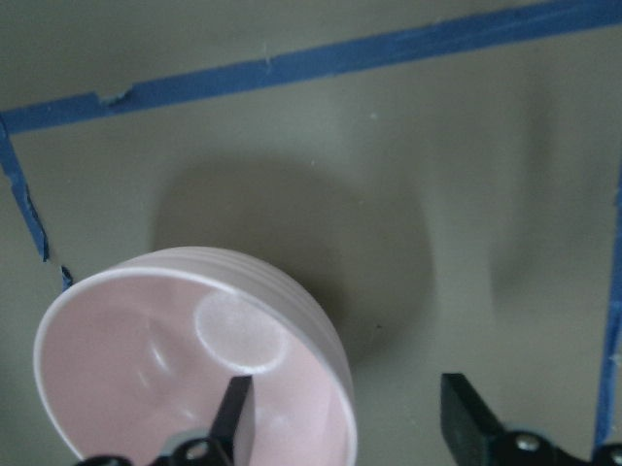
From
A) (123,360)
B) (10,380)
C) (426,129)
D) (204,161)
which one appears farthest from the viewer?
(10,380)

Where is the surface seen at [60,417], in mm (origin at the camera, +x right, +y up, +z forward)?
(-100, -73, 178)

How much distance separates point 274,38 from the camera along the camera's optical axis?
155mm

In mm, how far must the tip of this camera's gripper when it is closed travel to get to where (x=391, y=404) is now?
61

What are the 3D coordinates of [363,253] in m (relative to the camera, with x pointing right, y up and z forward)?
(0.021, -0.008, 0.182)

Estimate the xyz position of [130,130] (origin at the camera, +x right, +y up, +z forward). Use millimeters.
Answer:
(-73, 42, 180)

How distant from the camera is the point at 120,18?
0.163m

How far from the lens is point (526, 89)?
0.480 ft

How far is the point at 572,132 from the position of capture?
0.149 m

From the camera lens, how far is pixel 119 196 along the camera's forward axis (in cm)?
19.4

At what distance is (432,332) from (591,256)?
0.218 feet

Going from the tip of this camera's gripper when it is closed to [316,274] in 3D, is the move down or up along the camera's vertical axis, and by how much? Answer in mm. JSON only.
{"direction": "up", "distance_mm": 41}

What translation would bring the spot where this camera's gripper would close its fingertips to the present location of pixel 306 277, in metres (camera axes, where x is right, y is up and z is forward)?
(-0.015, 0.040, 0.032)

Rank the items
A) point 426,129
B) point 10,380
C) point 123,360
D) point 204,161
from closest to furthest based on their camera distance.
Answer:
point 426,129 → point 204,161 → point 123,360 → point 10,380

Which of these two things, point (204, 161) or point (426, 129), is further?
point (204, 161)

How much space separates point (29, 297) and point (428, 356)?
0.199m

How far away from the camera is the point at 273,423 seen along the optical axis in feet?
0.681

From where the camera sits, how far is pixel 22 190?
203mm

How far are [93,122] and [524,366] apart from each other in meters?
0.204

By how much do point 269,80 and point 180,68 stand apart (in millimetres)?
34

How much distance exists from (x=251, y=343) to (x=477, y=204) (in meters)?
0.116

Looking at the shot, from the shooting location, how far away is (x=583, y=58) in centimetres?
13.9

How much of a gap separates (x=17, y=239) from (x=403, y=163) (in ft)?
0.605

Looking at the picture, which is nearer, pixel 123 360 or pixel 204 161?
pixel 204 161

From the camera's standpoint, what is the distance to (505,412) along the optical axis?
201 mm

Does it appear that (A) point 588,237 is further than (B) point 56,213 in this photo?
No

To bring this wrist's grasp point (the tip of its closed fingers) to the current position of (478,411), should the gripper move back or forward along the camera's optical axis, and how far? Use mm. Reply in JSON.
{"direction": "back", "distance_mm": 35}
